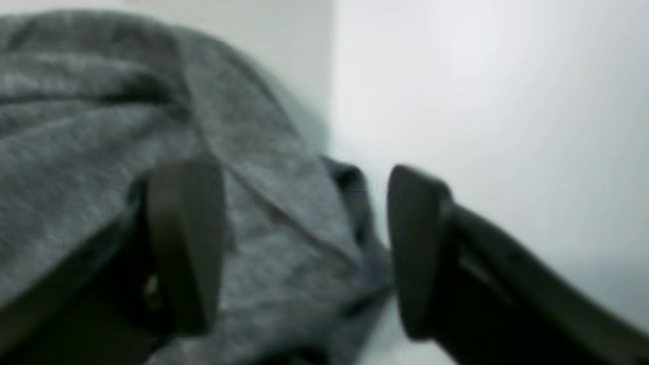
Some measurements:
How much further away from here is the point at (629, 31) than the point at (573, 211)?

Roughly 47 millimetres.

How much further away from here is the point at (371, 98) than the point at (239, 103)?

Roughly 40 millimetres.

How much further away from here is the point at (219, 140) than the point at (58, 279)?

Roughly 134 millimetres.

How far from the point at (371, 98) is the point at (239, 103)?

It's about 80 millimetres.

